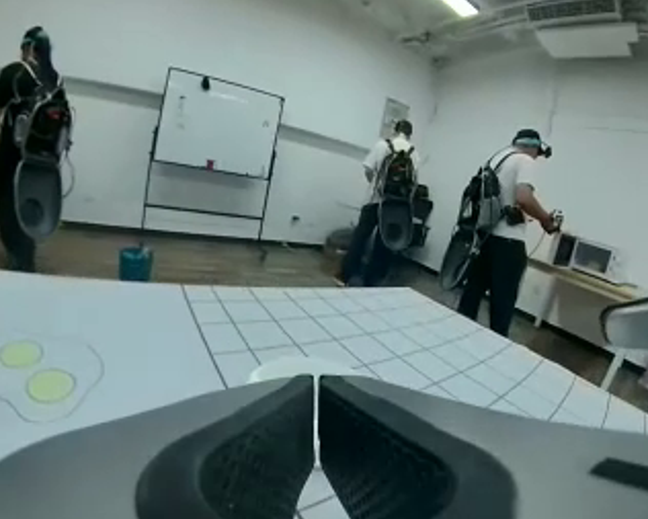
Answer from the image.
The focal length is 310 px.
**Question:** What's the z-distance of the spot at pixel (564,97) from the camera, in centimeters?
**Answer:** 260.1cm.

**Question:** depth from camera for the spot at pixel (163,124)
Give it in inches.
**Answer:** 98.3in.

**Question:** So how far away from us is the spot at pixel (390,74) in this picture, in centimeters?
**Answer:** 363.6cm.

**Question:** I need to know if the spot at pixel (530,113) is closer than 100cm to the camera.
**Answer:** No.

